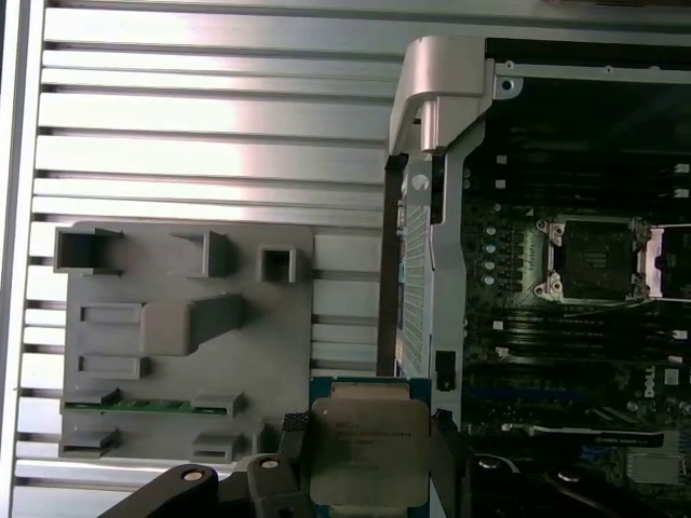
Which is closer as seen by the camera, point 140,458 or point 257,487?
point 257,487

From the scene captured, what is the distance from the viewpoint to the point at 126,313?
1.206ft

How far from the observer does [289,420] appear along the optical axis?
5.69 inches

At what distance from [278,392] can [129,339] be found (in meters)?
0.14

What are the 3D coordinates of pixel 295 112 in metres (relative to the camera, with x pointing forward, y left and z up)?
(0.387, 0.043, 0.136)

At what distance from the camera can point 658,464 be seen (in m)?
0.35

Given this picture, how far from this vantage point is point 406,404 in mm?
153

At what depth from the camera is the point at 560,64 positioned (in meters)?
0.21

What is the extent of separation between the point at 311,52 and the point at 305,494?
1.258 ft

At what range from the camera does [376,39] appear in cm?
38.8

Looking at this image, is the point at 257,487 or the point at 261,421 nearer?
the point at 257,487

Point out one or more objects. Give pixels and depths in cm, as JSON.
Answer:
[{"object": "green memory stick", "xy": [145, 405], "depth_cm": 36.2}]

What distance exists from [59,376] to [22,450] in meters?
0.07

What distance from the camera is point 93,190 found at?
388mm

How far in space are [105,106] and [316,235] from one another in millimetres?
229

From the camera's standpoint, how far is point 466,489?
0.337 feet

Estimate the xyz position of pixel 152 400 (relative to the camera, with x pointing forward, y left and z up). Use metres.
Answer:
(0.369, 0.165, -0.119)

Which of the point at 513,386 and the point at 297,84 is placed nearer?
the point at 513,386
